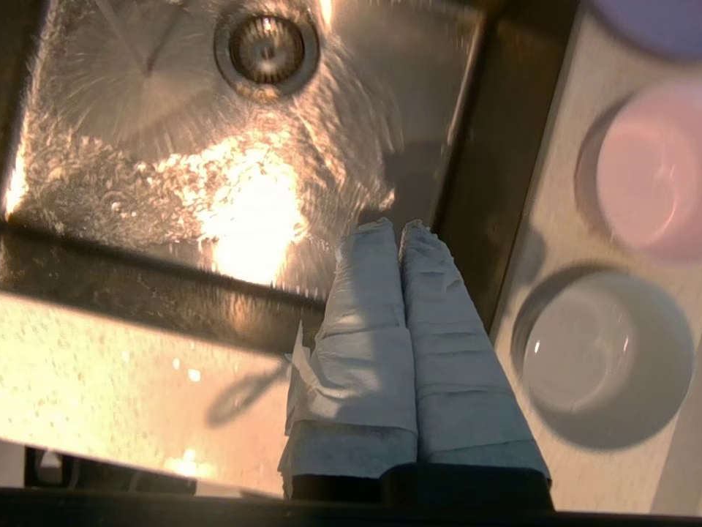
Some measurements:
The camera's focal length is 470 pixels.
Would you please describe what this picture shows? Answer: A gripper with two fingers wrapped in white material reaches over the edge of a wet metal sink, with white, pink and purple round containers on the pale counter to the right.
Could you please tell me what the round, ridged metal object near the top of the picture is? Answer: It is a sink drain.
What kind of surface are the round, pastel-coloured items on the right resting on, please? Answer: A light, speckled countertop.
Estimate depth: the pale whitish bowl at (602,359). Answer: 36.4 cm
